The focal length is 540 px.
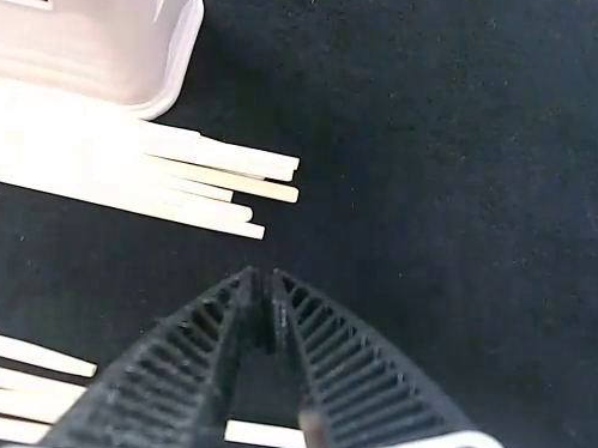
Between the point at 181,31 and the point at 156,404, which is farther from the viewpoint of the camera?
the point at 181,31

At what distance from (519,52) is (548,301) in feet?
0.35

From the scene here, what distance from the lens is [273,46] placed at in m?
0.22

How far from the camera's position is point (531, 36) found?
234 millimetres

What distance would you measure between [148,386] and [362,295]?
4.22 inches

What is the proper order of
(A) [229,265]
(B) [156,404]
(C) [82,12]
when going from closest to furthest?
1. (B) [156,404]
2. (C) [82,12]
3. (A) [229,265]

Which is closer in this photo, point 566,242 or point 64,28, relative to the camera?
point 64,28

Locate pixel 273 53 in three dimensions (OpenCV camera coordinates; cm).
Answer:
(-1.0, -7.0, 22.1)

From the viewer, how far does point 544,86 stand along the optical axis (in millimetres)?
225

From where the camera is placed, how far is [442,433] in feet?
0.28

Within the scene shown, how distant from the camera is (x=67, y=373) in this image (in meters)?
0.17

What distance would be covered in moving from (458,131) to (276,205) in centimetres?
8.0

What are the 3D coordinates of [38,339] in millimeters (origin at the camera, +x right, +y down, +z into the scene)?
(-83, 37, 177)

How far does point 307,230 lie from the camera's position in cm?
19.6

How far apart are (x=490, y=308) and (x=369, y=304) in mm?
43

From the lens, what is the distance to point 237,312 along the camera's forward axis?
0.392 ft

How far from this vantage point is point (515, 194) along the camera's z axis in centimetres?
20.8
